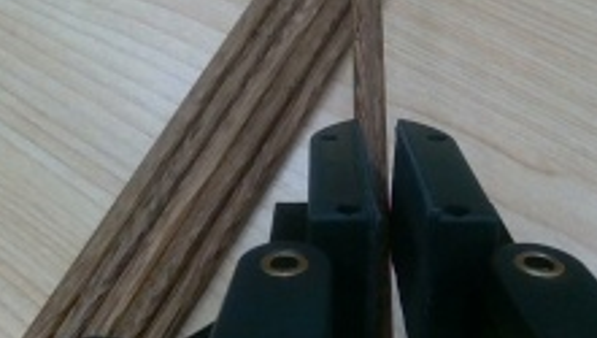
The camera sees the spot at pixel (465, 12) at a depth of 19.2cm.
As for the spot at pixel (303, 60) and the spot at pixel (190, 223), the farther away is the spot at pixel (303, 60).
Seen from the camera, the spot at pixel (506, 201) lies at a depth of 15.8cm.
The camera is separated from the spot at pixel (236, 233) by 15.3cm.
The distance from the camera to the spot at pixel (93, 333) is 13.7cm.
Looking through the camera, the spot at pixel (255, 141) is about 16.1cm away.
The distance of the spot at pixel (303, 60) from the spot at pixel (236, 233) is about 5.6cm.
